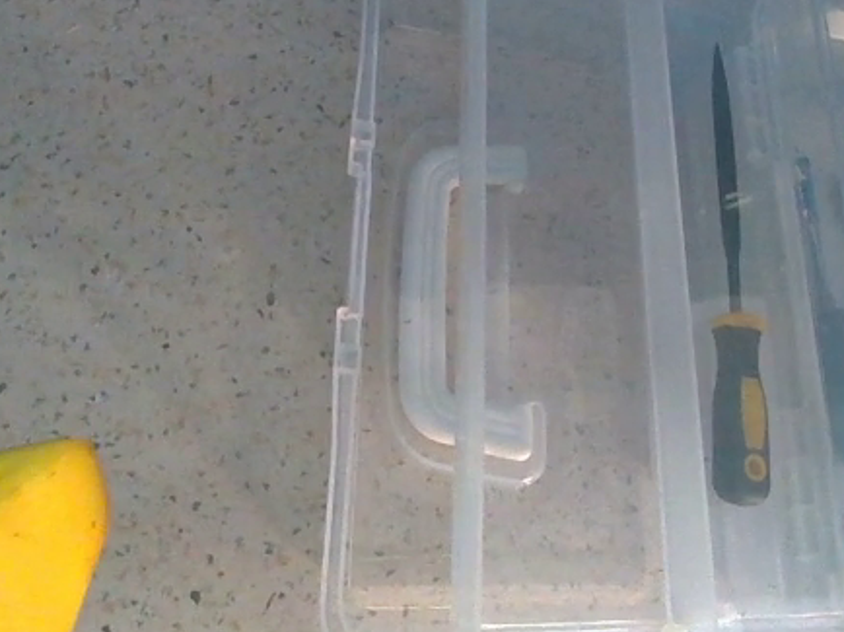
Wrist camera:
- Guess how far the orange-and-black handle at pixel column 739, row 403 is from the lens.
A. 0.243 meters
B. 0.145 meters
- A. 0.243 meters
- Check the length of the orange-and-black handle at pixel column 739, row 403.
A. 0.107 meters
B. 0.021 meters
C. 0.036 meters
D. 0.062 meters
- D. 0.062 meters
- how wide would u say the orange-and-black handle at pixel column 739, row 403 is
- 0.018 meters
